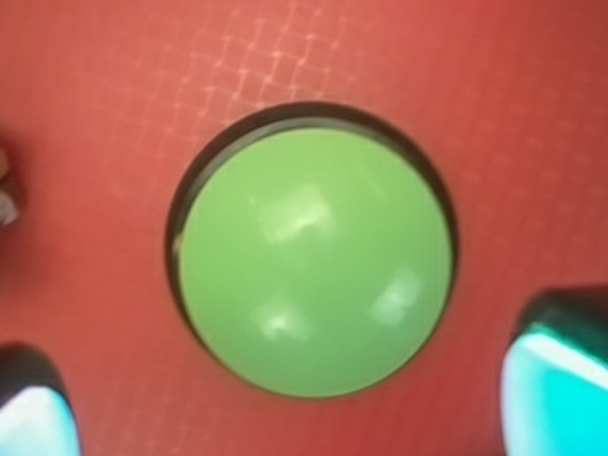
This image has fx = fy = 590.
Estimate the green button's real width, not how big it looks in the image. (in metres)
Roughly 0.074 m
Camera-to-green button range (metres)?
Roughly 0.147 m
